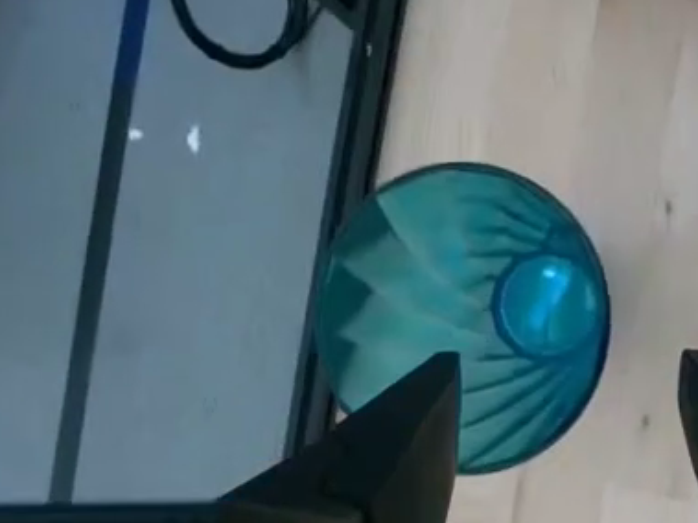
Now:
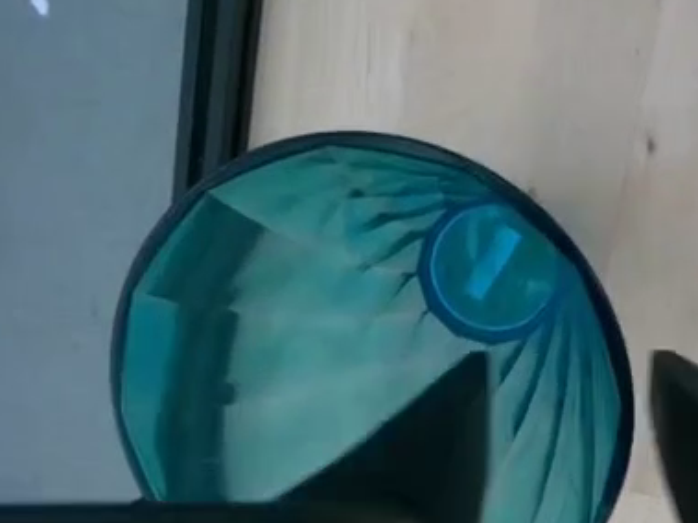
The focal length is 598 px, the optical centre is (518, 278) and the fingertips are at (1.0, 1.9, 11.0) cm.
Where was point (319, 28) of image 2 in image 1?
[421, 131]
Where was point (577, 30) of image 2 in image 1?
[609, 125]
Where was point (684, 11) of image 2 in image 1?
[688, 108]
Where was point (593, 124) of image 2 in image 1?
[624, 194]
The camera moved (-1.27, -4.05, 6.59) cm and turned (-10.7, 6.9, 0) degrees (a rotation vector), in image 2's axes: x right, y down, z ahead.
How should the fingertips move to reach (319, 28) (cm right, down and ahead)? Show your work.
Match in image 1: (421, 131)
Lens distortion: small, but the shift is too small to rely on once the turn is undone
Depth ≈ 24.3 cm
Right of the camera ≈ -8.2 cm
Down from the camera ≈ -10.3 cm
Offset = (right, down, depth) - fingertips = (-8.2, -10.3, 24.3) - (1.0, 1.9, 11.0) = (-9.2, -12.2, 13.3) cm
Would the fingertips close on that exact spot? no
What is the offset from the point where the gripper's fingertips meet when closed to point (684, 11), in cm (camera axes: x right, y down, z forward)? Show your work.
Match in image 1: (688, 108)
Lens distortion: small
With the camera's turn undone = (688, 108) rotated by (10.7, -6.9, 0) degrees = (622, -14)
Parallax in x = 622 - 684 = -62 px
Pixels from centre = 622 - 518 = 104 px
Depth = (focal length × move right - pixels from centre × move ahead) / parallax = (598 × (-1.27) - 104 × 6.59) / (-62) = (-759.46 - 685.36) / (-62) = -1444.82 / (-62) = 23.3 cm
Right of the camera = (x - centre x) × depth / focal length = (684 - 518) × 23.3 / 598 = 6.5 cm
Down from the camera = (y - centre y) × depth / focal length = (11 - 278) × 23.3 / 598 = -10.4 cm
Offset = (right, down, depth) - fingertips = (6.5, -10.4, 23.3) - (1.0, 1.9, 11.0) = (5.5, -12.3, 12.3) cm
Would the fingertips close on that exact spot? no
